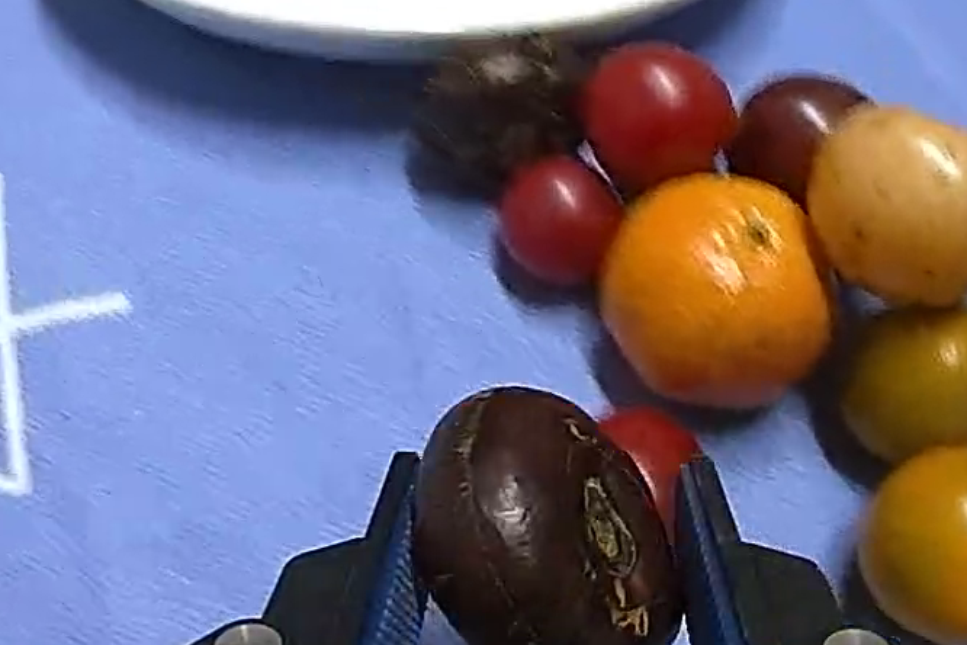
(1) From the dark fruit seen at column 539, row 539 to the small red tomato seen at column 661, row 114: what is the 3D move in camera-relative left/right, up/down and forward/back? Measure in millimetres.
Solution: right 23 / up 60 / forward 81
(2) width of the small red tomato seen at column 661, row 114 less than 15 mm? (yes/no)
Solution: no
